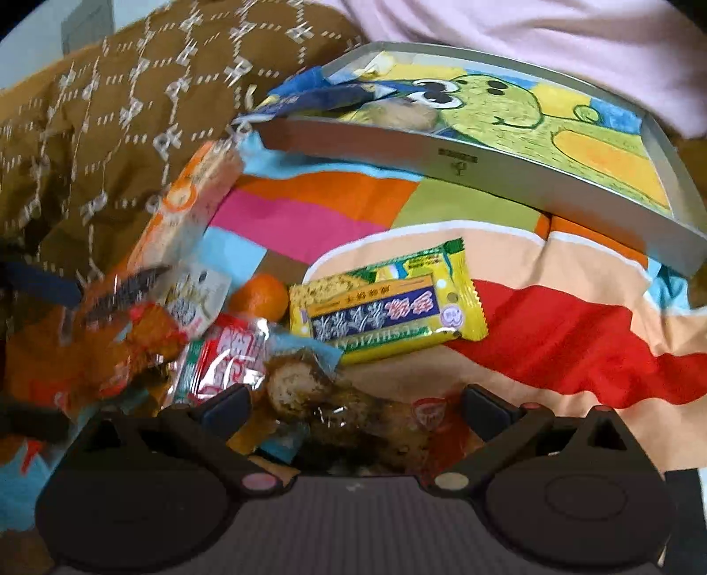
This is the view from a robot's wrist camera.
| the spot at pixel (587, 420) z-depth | 7.1 centimeters. |
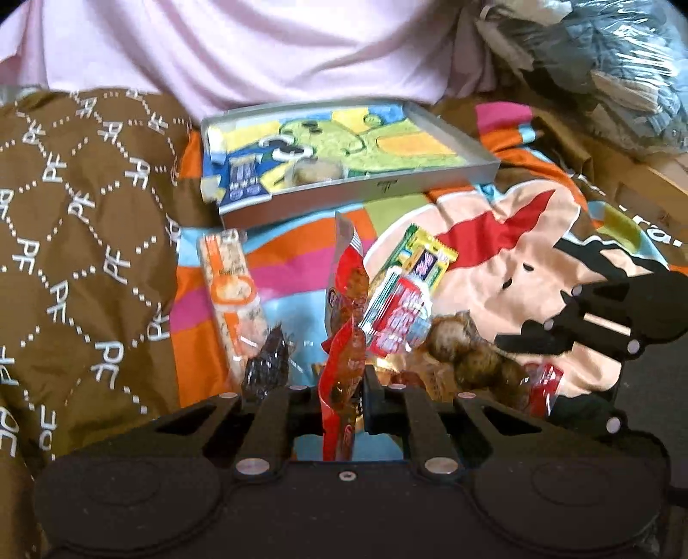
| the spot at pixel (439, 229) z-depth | 32.7 centimeters. |
